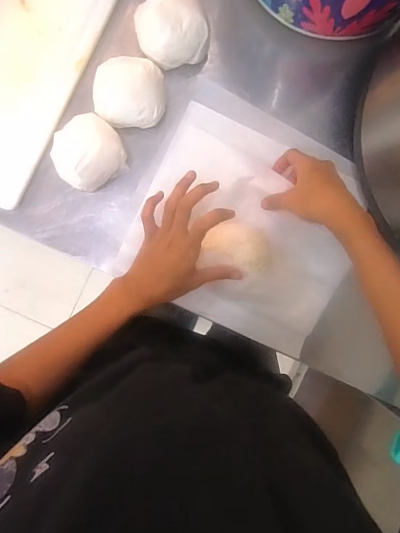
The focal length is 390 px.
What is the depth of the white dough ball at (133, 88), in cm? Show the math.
Edges: (92, 92), (165, 92)
Real size ≈ 9.0 cm
Size in pixels = 165 - 92 = 73 px
Distance = focal length * real size / size in pixels = 390 * 9.0 / 73 = 48.1 cm
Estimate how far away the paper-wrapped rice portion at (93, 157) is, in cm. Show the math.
Edges: (59, 177), (114, 129)
Real size ≈ 9.0 cm
Size in pixels = sqrt((114 - 59)^2 + (177 - 129)^2) = 73 px
Distance = focal length * real size / size in pixels = 390 * 9.0 / 73 = 48.1 cm
